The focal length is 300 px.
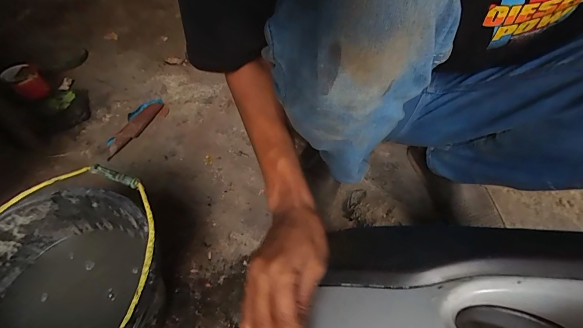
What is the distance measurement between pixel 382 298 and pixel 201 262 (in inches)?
15.36

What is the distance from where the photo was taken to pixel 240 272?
0.570 metres

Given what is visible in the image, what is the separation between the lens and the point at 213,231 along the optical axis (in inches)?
24.03

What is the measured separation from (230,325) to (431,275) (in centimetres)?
36.8

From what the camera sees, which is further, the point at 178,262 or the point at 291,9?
the point at 178,262

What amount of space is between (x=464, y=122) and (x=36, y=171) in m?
0.879

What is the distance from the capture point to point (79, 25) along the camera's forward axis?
1.002 meters

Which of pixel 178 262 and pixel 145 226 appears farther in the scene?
pixel 178 262

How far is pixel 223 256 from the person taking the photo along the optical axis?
0.588 metres

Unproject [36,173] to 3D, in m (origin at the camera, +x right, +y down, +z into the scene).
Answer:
(-0.589, 0.023, 0.700)

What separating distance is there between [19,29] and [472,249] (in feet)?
4.248

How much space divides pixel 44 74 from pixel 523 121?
99.2 centimetres

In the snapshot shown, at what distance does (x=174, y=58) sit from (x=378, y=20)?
871 mm

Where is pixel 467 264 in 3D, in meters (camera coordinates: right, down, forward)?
(0.164, 0.094, 0.283)

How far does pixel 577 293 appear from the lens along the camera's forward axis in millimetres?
236

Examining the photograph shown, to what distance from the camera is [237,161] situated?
2.294ft

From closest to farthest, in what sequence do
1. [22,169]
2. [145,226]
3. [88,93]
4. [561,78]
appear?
1. [561,78]
2. [145,226]
3. [22,169]
4. [88,93]

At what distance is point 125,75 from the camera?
83.6 cm

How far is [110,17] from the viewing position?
1.032 metres

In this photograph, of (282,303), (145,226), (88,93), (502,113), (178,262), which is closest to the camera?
(282,303)

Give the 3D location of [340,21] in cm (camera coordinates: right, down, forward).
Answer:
(2.8, -8.0, 16.9)

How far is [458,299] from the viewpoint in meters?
0.268

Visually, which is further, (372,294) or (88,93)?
(88,93)
